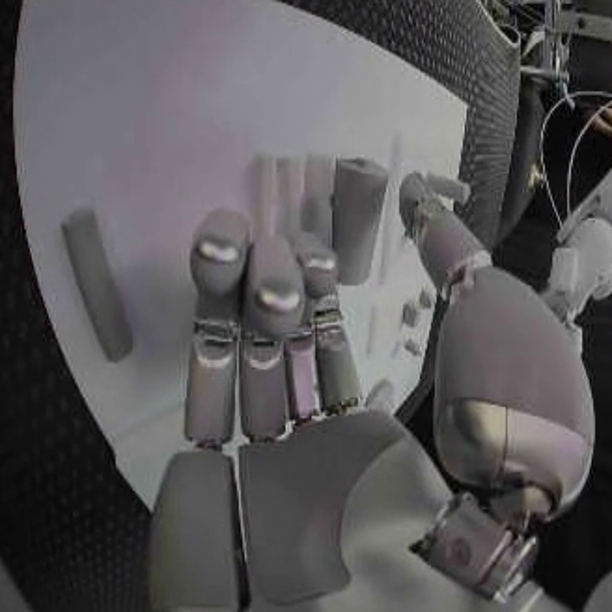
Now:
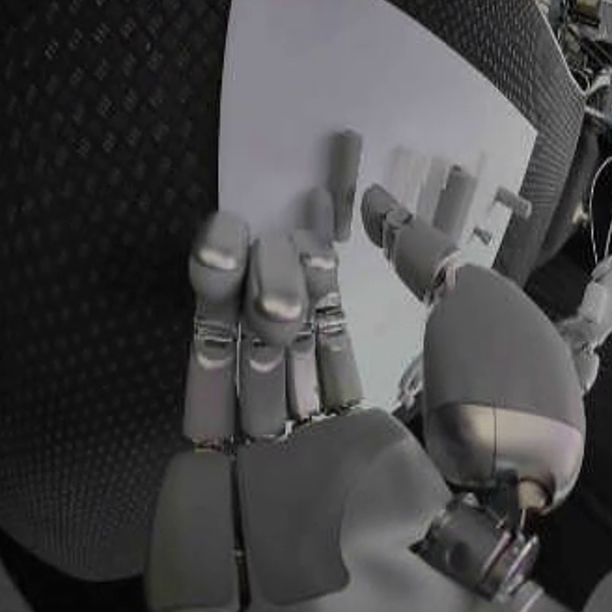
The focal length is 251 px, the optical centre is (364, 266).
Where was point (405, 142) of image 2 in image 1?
[264, 159]
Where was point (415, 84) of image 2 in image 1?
[260, 78]
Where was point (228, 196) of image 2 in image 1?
[49, 309]
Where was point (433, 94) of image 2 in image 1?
[295, 82]
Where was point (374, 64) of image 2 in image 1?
[185, 73]
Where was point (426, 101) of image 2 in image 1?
[285, 95]
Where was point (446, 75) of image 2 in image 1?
[313, 52]
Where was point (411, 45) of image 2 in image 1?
[243, 28]
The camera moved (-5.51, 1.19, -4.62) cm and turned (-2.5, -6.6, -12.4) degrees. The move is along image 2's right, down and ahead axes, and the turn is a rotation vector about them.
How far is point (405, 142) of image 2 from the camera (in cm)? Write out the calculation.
Match in image 1: (264, 159)
Lens distortion: too large to triangulate
Estimated depth ≈ 16.5 cm
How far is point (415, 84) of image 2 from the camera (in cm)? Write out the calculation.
Match in image 1: (260, 78)
Lens distortion: too large to triangulate
Estimated depth ≈ 14.9 cm
